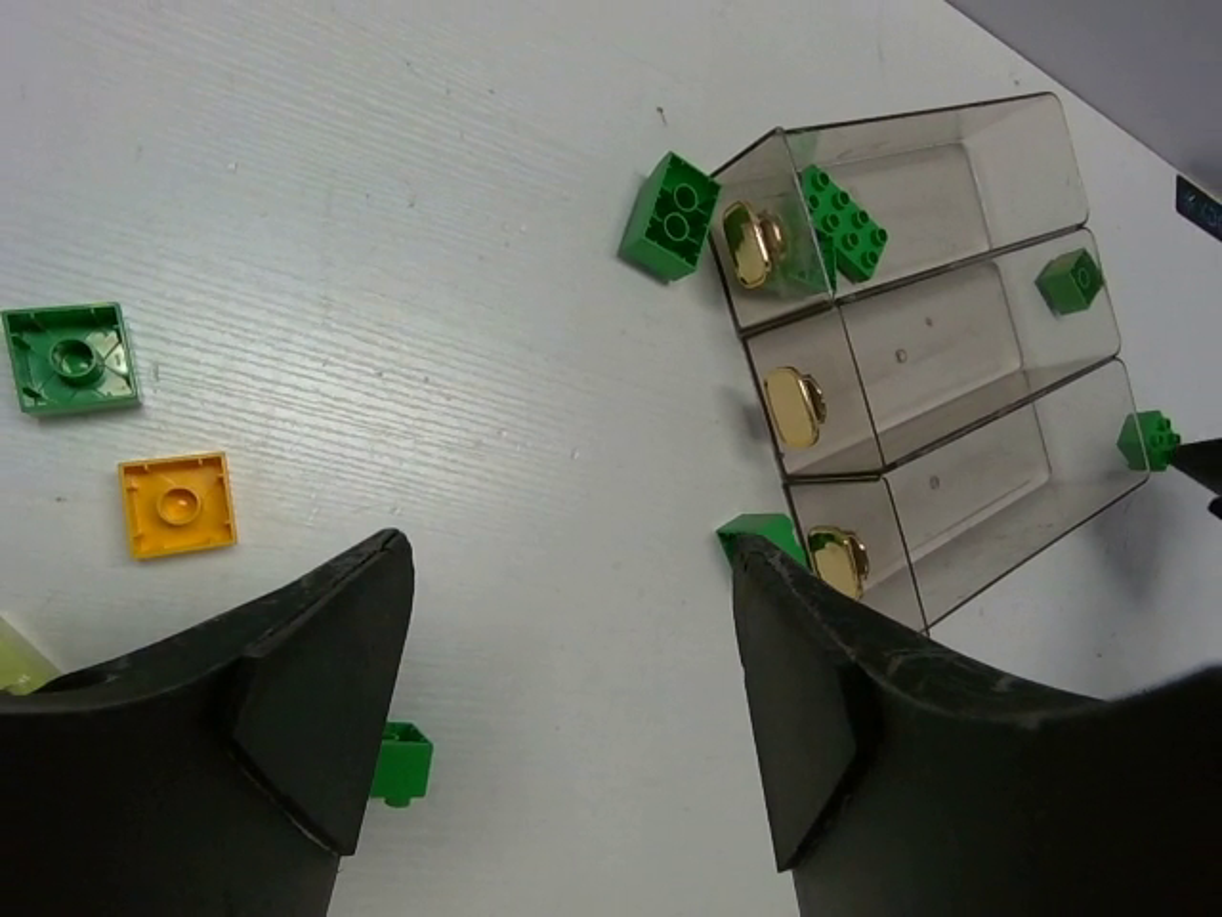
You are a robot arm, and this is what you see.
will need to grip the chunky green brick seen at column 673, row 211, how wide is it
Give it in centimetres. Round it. 4 centimetres.
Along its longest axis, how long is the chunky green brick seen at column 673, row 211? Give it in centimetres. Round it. 5 centimetres.
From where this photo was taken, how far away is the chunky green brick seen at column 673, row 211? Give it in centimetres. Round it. 35 centimetres.
